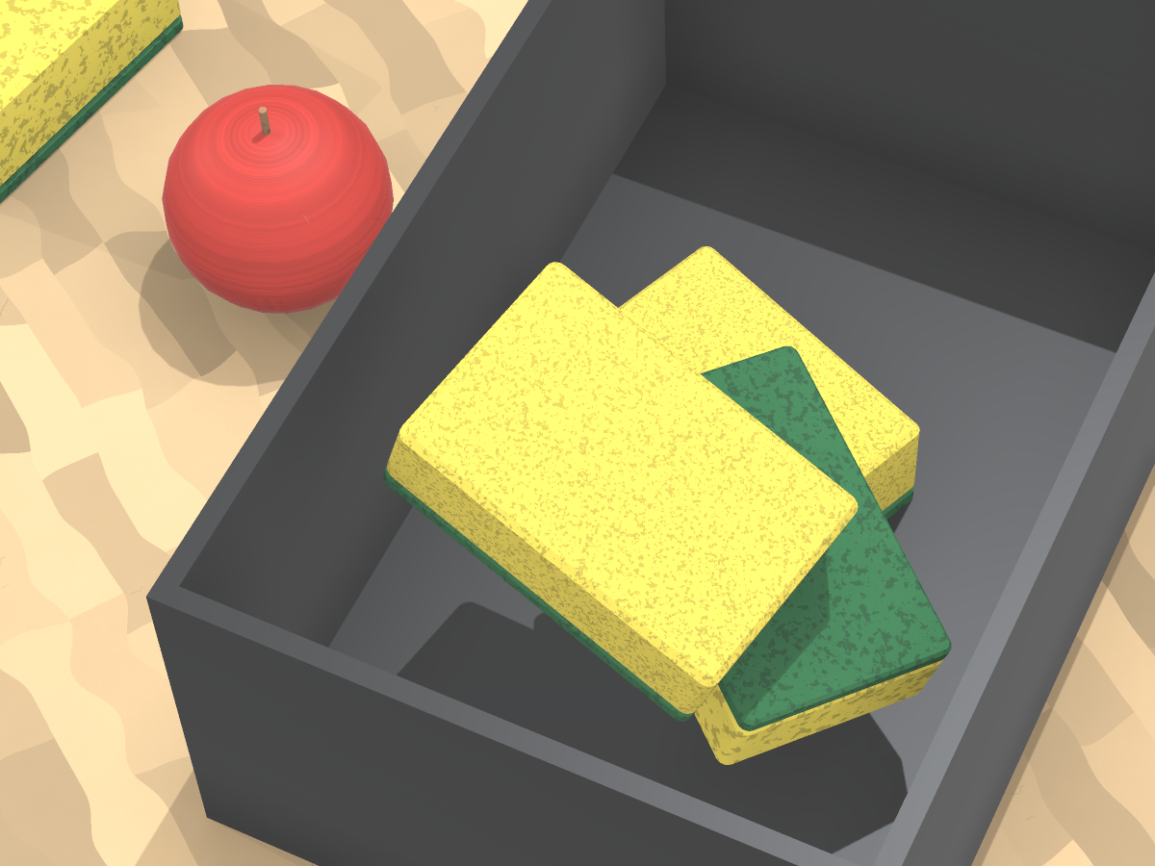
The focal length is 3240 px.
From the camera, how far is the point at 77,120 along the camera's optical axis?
41.29 inches

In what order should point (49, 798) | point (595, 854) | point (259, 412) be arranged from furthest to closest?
point (259, 412) → point (49, 798) → point (595, 854)

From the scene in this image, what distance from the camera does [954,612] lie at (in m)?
0.937

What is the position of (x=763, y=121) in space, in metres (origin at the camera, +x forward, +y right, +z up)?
(1.042, 0.060, 0.100)

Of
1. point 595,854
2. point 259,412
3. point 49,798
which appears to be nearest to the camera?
point 595,854

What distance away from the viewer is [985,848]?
2.945 ft

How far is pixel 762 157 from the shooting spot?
1.033 meters

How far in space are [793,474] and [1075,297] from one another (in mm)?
191

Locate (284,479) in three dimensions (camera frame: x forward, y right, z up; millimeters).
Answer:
(855, -77, -12)

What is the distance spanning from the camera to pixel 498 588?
0.946 meters

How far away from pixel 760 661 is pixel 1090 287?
21.1cm

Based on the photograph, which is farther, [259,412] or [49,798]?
[259,412]

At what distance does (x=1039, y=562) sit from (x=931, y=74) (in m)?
0.228

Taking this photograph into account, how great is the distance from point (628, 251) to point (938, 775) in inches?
11.20

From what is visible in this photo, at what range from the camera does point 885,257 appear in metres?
1.009

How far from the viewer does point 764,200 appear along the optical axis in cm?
102.4

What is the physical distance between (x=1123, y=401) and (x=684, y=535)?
0.120 metres

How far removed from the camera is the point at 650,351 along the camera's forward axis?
0.847 m

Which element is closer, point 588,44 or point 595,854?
point 595,854

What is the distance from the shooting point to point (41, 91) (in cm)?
102.3

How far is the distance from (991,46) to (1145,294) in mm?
139

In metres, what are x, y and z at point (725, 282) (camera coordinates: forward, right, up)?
(0.959, 0.044, 0.045)

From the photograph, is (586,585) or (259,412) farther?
(259,412)
